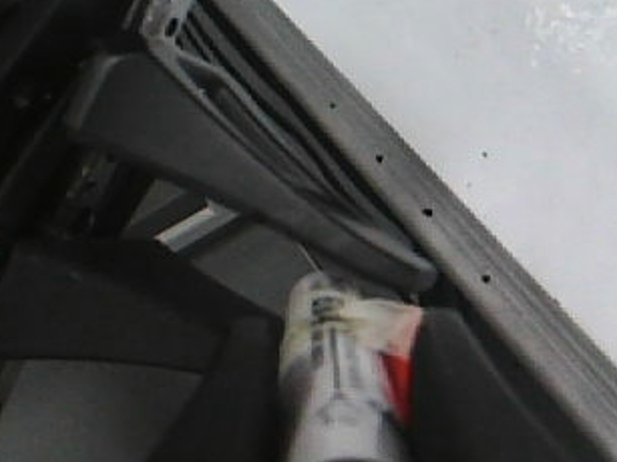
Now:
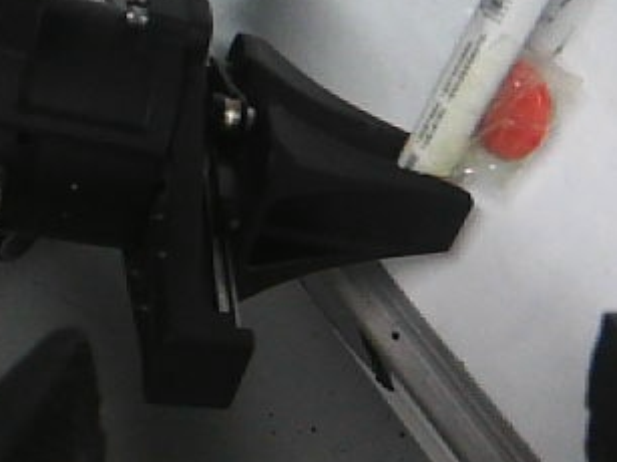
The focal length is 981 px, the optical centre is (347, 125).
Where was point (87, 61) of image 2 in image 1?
moved
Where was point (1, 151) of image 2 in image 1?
moved
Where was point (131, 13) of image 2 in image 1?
moved
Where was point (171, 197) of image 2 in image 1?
moved
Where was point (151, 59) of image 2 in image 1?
moved
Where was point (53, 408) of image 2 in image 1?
on the gripper
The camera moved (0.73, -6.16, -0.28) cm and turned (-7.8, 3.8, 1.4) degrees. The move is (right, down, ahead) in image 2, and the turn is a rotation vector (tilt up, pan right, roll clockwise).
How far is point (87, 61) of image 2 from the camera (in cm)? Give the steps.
Match in image 1: it moved, so can't triangulate
Depth by eye ≈ 23.4 cm
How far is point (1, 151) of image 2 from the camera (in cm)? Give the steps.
Match in image 1: it moved, so can't triangulate
Depth by eye ≈ 22.6 cm
